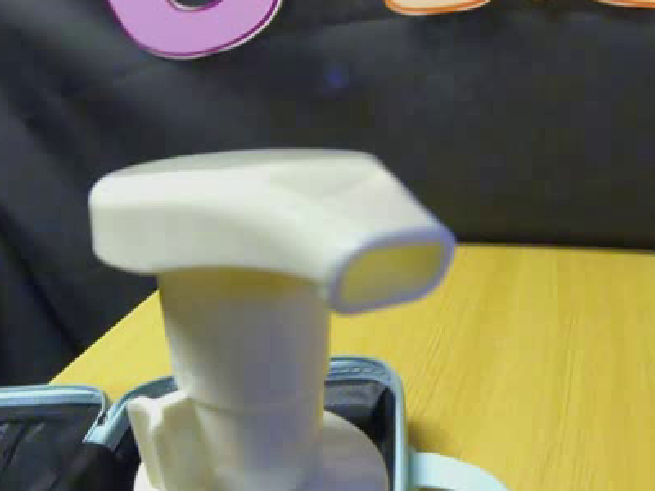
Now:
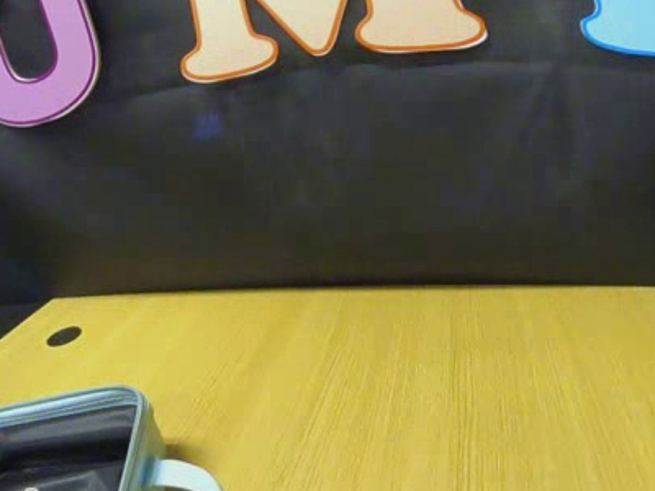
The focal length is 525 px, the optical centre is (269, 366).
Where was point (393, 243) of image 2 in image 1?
[615, 204]
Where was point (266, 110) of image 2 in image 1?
[477, 50]
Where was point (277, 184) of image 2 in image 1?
[495, 129]
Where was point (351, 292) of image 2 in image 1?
[566, 254]
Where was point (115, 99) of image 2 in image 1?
[300, 29]
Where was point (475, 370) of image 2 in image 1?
out of view
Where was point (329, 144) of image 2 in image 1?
[552, 91]
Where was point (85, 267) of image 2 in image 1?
hidden
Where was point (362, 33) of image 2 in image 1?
out of view
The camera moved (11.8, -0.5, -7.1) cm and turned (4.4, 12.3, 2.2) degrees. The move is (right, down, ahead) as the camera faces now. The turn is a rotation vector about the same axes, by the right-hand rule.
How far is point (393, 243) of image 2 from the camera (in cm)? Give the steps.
Same point in image 1: (615, 204)
Lens distortion: too large to triangulate
Estimated depth ≈ 64.1 cm
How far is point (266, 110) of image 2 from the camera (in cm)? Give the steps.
Same point in image 1: (477, 50)
Lens distortion: too large to triangulate
Estimated depth ≈ 57.0 cm
